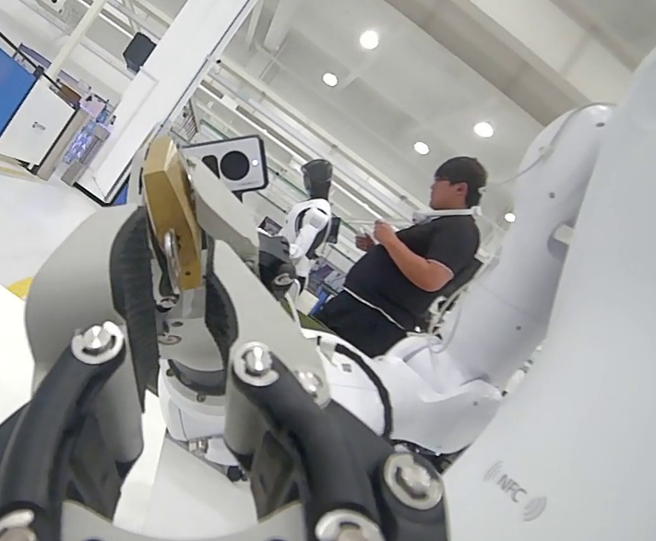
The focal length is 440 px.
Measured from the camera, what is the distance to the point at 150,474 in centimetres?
47.6

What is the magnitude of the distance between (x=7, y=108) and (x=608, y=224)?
185.73 inches

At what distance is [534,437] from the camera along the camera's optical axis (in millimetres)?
253

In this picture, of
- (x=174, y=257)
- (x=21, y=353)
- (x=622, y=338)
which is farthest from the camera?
(x=21, y=353)

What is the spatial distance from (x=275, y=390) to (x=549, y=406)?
0.219m

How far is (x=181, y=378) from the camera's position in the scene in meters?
0.257

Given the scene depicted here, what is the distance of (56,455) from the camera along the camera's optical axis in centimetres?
6.5

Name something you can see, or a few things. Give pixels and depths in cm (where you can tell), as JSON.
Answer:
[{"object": "padlock", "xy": [170, 206], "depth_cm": 12.2}, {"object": "small metal key", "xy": [194, 302]}]

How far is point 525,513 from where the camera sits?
0.227 meters

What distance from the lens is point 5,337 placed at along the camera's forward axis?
465 mm

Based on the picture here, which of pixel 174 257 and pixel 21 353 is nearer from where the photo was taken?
pixel 174 257

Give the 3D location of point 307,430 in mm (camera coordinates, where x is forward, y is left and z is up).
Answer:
(79, 3, -28)

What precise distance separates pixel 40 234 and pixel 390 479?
3.683 meters

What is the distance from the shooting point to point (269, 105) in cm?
614.5

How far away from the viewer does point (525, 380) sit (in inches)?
12.08

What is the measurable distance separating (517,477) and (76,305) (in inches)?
9.06

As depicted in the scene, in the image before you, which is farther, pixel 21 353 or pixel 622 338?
pixel 21 353

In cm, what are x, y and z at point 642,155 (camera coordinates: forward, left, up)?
(28.9, -17.3, 6.5)
